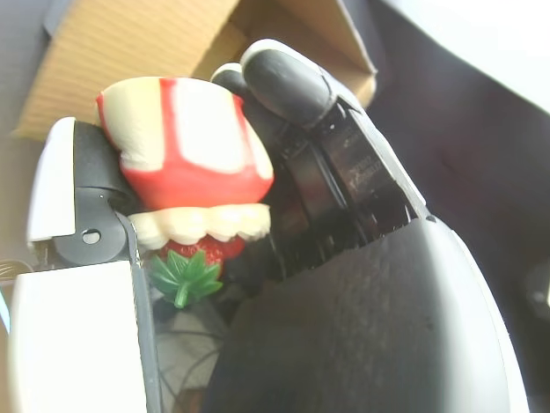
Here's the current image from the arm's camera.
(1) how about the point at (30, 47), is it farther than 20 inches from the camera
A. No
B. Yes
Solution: A
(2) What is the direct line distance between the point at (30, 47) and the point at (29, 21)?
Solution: 0.8 inches
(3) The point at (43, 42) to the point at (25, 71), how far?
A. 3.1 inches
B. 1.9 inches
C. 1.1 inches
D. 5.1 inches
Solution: C
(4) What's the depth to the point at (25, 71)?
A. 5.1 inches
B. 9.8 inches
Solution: B
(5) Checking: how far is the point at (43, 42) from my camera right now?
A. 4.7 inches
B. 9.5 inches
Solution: B
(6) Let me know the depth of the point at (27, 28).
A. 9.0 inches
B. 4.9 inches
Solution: A
